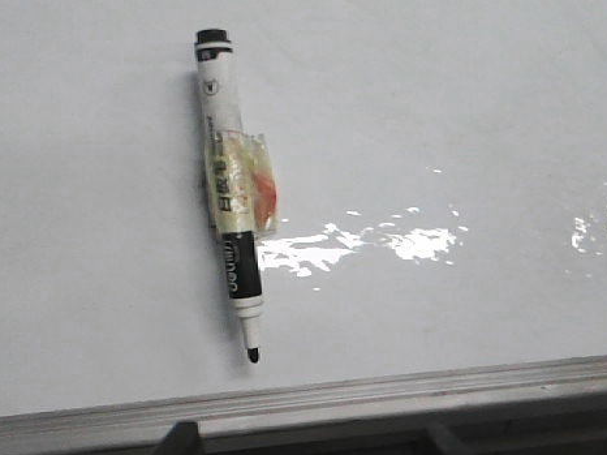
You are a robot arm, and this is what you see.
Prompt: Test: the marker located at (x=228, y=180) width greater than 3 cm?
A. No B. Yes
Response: A

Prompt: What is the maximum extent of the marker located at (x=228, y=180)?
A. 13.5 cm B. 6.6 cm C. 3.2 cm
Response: A

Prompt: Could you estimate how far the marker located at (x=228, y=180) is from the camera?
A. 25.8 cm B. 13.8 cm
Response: A

